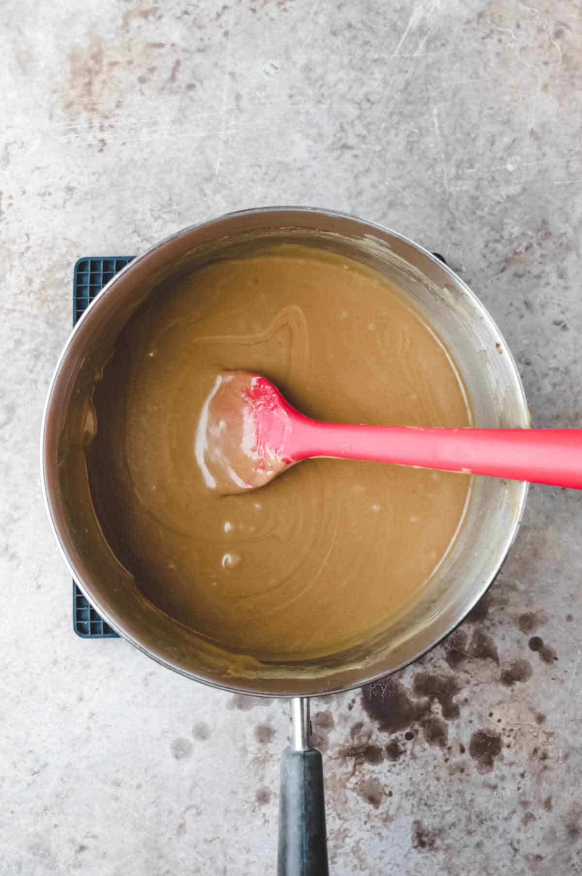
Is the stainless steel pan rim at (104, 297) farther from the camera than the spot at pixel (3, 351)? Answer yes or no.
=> no
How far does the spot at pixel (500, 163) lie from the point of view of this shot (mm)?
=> 461 mm
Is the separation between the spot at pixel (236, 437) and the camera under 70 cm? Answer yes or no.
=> yes
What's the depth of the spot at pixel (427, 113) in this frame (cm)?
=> 46.1 cm
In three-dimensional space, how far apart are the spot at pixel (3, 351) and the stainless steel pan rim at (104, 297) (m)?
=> 0.120 m
